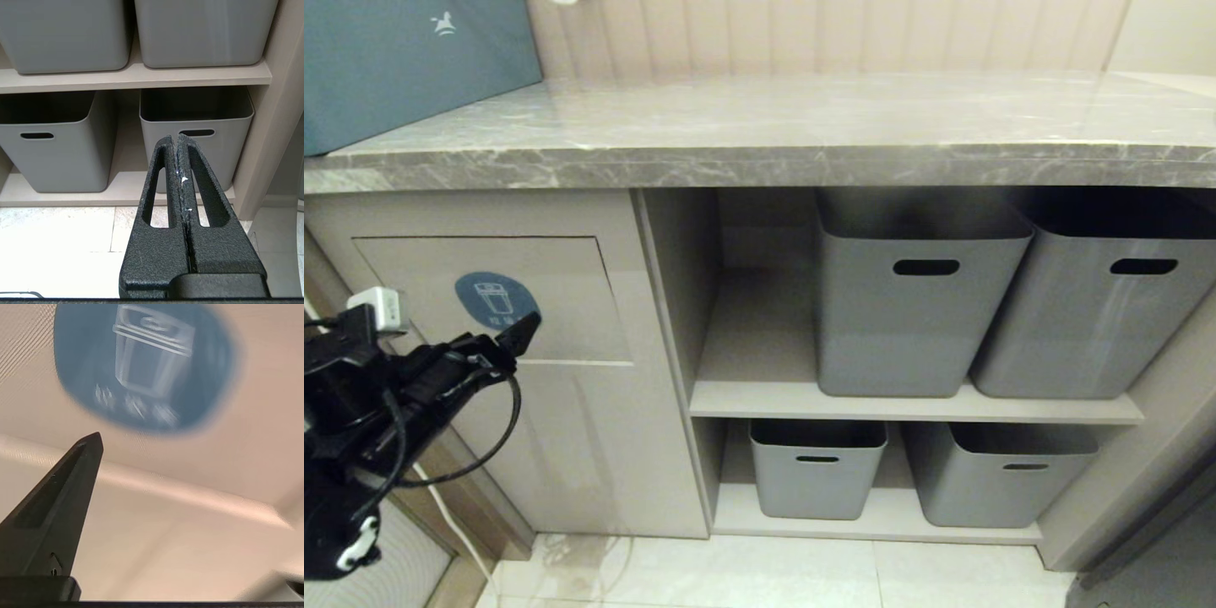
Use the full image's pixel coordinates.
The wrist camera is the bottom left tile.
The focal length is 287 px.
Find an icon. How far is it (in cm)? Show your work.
Location: (146, 363)
Endpoints: (115, 347), (190, 365)
Apparent size = √((190 − 115)² + (365 − 347)²) = 77 px
Real size ≈ 4.0 cm
Distance from the camera = focal length × real size ÷ apparent size = 287 × 4.0 ÷ 77 = 14.9 cm
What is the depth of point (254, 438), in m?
0.20
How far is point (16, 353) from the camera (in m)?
0.15
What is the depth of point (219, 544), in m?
0.28
